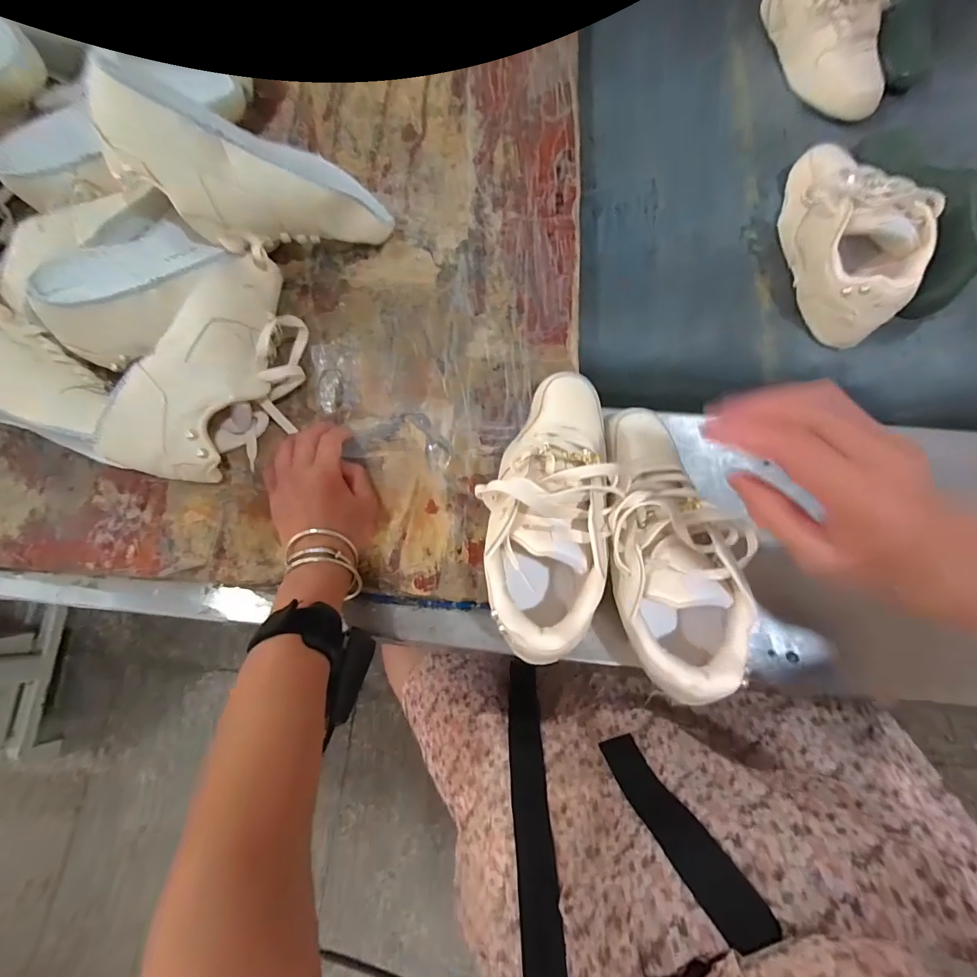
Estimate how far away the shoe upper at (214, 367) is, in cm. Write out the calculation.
Endpoints: (274, 263), (109, 465)
Real span: about 23.7 cm
Span in the image = sqrt((274 - 109)^2 + (465 - 263)^2) = 261 px
Focal length: about 440 px
Depth = focal length * real span / span in the image = 440 * 23.7 / 261 = 40.0 cm
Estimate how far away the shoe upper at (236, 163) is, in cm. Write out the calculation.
Endpoints: (84, 66), (390, 236)
Real span: about 32.5 cm
Span in the image = sqrt((390 - 84)^2 + (236 - 66)^2) = 350 px
Depth = focal length * real span / span in the image = 440 * 32.5 / 350 = 40.9 cm
